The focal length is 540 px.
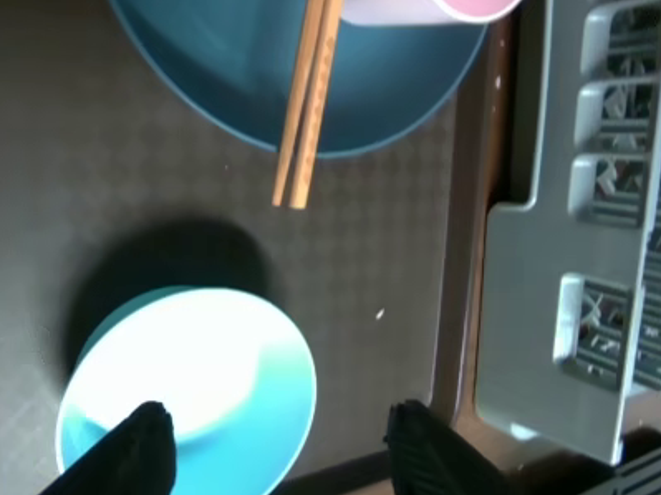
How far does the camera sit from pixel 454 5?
224 mm

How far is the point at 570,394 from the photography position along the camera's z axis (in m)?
0.345

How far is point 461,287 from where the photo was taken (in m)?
0.367

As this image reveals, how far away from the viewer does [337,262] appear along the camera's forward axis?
315mm

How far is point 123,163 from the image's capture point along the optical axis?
0.240 meters

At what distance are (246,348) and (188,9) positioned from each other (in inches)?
6.77

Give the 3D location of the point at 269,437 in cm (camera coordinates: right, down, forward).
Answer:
(-3.2, 9.8, 27.6)

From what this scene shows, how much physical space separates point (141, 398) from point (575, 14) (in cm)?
31.2

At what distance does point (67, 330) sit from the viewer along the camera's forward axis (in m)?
0.241

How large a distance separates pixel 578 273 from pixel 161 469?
0.299 metres

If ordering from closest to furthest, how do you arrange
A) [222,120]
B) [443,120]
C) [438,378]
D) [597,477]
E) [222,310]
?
[222,120]
[222,310]
[443,120]
[438,378]
[597,477]

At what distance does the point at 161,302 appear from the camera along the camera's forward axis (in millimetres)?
217

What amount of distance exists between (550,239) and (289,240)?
0.164m

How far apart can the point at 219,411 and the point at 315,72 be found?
0.183 meters

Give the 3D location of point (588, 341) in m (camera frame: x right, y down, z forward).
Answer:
(0.155, 0.057, 0.342)

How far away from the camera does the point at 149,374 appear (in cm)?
26.3

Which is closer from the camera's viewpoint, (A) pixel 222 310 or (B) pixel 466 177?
(A) pixel 222 310

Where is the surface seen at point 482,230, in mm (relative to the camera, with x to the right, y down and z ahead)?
(102, -11, 376)

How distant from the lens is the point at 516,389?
37.8 cm

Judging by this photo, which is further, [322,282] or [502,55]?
[502,55]

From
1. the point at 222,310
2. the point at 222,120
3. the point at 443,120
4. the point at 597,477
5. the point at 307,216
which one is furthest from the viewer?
the point at 597,477

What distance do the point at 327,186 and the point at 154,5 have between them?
0.418ft

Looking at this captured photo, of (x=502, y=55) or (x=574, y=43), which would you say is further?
(x=502, y=55)
